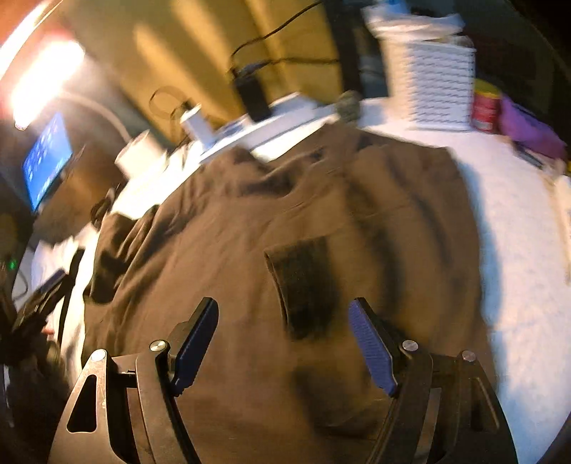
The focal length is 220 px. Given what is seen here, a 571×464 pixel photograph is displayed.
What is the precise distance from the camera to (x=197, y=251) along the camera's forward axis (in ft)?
0.659

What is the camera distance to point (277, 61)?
22.7cm

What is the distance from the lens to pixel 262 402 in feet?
0.380

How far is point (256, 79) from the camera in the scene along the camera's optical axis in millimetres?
218

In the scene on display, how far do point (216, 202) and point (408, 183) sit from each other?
0.190 meters

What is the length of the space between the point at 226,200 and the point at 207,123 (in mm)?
129

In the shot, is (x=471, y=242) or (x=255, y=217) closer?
(x=471, y=242)

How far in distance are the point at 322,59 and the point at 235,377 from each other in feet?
1.214

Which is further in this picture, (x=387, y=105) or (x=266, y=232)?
(x=387, y=105)

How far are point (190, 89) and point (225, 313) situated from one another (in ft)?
1.072

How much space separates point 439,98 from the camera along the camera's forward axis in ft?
0.518

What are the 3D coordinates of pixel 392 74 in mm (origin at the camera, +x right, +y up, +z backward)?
(139, 219, -193)

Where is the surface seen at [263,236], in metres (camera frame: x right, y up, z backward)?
(-0.017, 0.006, -0.184)

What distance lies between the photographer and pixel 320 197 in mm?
178

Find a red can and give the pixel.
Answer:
(485,106)

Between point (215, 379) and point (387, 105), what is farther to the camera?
point (387, 105)

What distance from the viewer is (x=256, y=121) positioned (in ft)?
0.868

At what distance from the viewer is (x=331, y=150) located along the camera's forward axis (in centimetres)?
20.1
